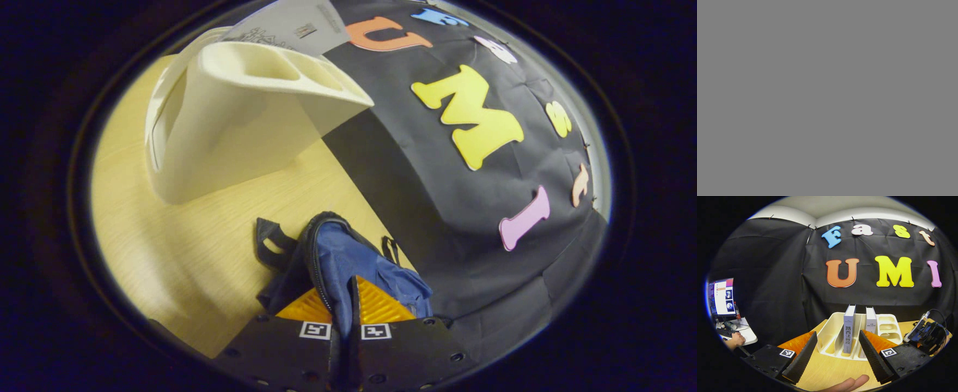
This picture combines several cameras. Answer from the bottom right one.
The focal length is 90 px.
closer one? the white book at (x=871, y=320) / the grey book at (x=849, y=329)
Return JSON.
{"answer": "white book"}
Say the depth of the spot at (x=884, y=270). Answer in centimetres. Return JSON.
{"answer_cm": 53.8}
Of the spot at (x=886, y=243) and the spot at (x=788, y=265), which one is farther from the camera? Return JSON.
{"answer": "spot at (x=788, y=265)"}
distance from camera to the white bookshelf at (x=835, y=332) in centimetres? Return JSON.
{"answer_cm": 45.9}
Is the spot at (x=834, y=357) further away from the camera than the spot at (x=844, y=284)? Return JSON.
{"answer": false}
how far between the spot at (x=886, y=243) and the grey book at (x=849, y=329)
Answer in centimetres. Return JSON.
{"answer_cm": 77.9}
